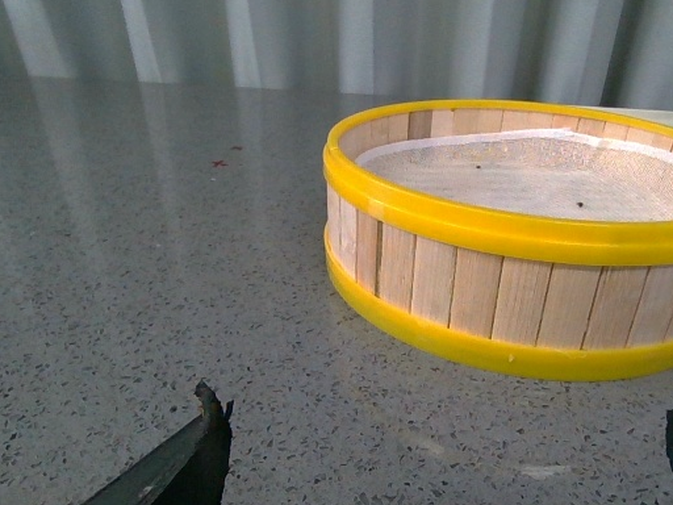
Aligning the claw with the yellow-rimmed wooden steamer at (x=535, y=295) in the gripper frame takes 4.3 cm to the right and 2.1 cm down.
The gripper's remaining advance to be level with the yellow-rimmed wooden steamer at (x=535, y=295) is 9.4 cm.
